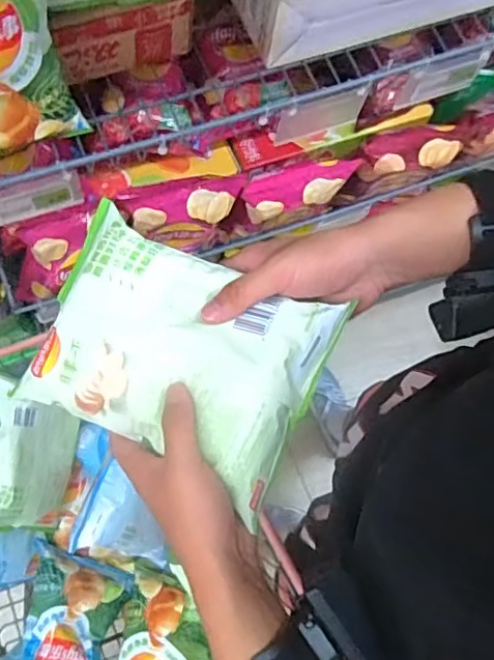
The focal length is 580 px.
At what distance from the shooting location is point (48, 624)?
70.5 cm

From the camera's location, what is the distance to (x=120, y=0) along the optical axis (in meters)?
0.638

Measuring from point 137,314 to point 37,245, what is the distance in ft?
1.276

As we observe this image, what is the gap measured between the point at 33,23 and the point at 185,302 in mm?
354

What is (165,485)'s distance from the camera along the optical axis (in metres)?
0.361

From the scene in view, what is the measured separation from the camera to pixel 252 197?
2.604 ft

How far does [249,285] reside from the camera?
1.276 feet

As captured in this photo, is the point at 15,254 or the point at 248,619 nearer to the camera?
the point at 248,619

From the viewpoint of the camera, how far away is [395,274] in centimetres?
40.7

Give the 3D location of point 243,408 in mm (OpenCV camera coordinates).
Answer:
(-3, 51, 375)

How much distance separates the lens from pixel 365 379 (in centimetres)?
133.8

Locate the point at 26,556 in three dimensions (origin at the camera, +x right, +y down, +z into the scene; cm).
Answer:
(-29.8, 30.7, 74.8)

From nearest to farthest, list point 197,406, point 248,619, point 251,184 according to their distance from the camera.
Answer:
point 248,619 → point 197,406 → point 251,184

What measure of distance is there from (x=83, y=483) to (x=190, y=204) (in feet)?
1.359

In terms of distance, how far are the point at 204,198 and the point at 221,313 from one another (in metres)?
0.414

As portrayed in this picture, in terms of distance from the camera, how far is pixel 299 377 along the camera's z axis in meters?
0.392

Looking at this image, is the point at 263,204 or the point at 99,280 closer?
the point at 99,280

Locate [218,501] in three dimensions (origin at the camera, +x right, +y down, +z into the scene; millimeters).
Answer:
(-19, 108, 359)

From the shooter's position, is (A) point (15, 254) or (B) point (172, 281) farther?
(A) point (15, 254)

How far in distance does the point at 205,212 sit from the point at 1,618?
0.645m

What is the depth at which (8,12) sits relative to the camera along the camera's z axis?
536 millimetres

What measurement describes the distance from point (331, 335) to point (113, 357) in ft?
0.492

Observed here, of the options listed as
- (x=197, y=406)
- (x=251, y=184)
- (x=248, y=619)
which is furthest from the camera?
(x=251, y=184)
